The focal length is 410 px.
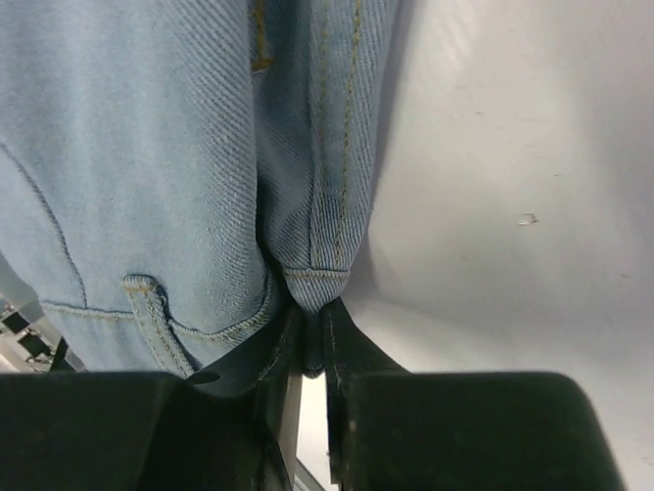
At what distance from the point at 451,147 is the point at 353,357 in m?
0.056

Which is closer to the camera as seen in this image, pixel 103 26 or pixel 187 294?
pixel 103 26

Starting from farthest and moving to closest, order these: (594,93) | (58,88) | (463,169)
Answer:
(58,88) > (463,169) > (594,93)

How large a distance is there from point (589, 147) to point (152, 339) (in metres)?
0.154

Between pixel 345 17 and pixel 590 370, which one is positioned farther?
pixel 590 370

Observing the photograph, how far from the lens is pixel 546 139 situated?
0.283 feet

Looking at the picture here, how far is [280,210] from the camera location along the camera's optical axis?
0.115m

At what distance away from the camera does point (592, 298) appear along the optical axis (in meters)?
0.103

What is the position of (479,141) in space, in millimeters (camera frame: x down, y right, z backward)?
(-25, 35, -94)

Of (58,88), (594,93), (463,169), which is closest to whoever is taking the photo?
(594,93)

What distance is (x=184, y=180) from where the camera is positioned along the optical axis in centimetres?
11.3

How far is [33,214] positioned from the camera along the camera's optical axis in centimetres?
15.1

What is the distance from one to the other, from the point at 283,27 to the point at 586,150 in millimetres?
73

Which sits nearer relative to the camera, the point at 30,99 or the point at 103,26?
the point at 103,26

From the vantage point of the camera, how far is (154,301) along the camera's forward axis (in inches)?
5.74

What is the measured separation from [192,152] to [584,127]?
0.091 m

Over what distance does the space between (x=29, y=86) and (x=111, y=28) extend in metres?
0.045

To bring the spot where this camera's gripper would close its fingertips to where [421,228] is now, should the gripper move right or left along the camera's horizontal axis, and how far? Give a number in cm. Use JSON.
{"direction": "right", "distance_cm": 3.2}

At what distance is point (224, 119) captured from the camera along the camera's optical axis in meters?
0.098

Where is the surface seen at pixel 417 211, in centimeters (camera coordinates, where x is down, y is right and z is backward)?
(-1.1, 2.5, -11.6)

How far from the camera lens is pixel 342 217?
0.114 meters

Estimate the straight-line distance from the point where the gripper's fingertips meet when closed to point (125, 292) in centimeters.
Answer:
7.3

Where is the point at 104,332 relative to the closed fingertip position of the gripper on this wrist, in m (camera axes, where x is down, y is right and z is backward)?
(0.017, -0.092, -0.024)

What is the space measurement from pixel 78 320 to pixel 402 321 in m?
0.140

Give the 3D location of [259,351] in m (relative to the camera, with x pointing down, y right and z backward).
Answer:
(0.026, -0.018, -0.101)

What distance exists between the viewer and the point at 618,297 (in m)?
0.099
